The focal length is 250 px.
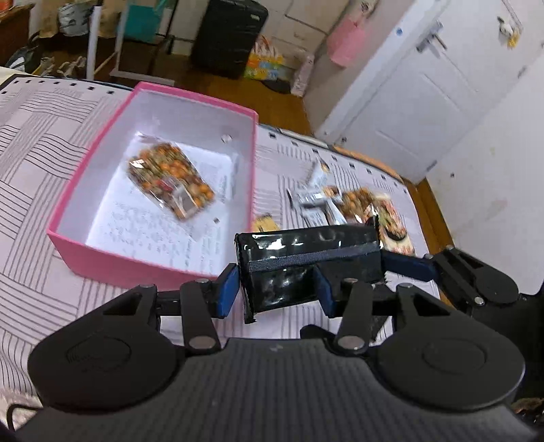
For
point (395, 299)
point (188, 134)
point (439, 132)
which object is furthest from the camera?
point (439, 132)

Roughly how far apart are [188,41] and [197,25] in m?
0.131

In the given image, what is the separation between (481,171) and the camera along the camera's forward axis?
4.222 feet

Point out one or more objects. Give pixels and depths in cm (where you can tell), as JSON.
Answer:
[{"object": "striped bedcover", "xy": [41, 163]}, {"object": "pink box", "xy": [143, 269], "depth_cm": 20.3}, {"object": "white sheet", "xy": [163, 231], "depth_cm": 33.1}]

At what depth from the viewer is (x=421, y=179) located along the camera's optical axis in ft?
5.875

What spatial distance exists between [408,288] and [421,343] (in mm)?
44

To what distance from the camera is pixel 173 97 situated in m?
0.358

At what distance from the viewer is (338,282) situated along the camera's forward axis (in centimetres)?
11.4

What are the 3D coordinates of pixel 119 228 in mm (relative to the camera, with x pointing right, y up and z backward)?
(-212, -24, -303)

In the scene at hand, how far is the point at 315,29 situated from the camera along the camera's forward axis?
1437 millimetres

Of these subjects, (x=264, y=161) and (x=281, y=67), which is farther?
(x=281, y=67)

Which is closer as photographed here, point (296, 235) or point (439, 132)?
point (296, 235)

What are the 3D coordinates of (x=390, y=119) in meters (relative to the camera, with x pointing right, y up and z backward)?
(0.708, 0.560, -1.373)

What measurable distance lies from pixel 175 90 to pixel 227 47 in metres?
1.234

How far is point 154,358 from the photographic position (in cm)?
5.0

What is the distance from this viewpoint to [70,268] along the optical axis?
8.92 inches

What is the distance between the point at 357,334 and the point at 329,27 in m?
1.937

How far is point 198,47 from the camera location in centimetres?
125.3
